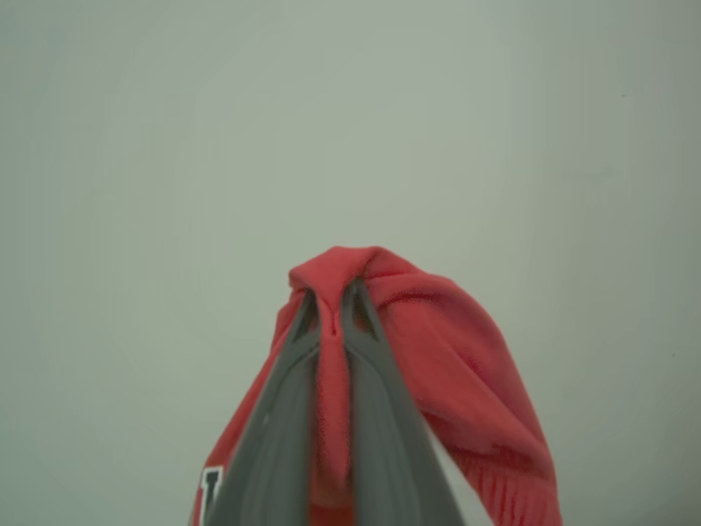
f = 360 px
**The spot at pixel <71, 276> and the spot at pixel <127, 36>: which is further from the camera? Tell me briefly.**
It would be the spot at pixel <127, 36>.

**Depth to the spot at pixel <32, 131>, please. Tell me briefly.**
About 15.7 inches.

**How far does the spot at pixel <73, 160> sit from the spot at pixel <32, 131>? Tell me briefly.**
It's about 2.7 inches.

